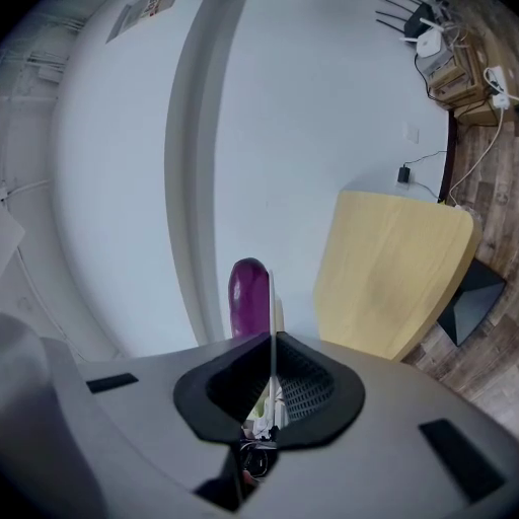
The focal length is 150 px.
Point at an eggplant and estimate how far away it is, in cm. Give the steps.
Location: (249, 297)
Edges: (228, 298), (270, 296)
Apparent size = √((270 − 228)² + (298 − 296)²) = 42 px
Actual size ≈ 4.0 cm
Depth = focal length × actual size ÷ apparent size = 150 × 4.0 ÷ 42 = 14.3 cm
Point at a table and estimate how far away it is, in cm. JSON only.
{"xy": [394, 269], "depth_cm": 27.3}
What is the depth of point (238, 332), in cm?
13.8
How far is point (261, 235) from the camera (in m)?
0.803
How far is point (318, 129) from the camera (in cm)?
56.1
